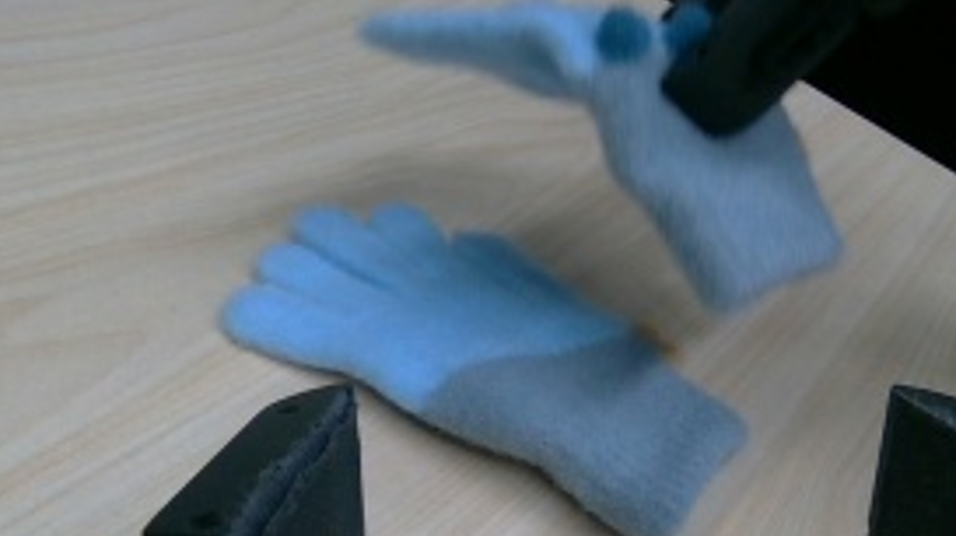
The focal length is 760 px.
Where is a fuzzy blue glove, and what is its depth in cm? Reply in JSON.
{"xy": [425, 313], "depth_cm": 19.8}
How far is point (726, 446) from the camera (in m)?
0.192
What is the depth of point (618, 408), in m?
0.184
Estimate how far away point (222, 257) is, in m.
0.202
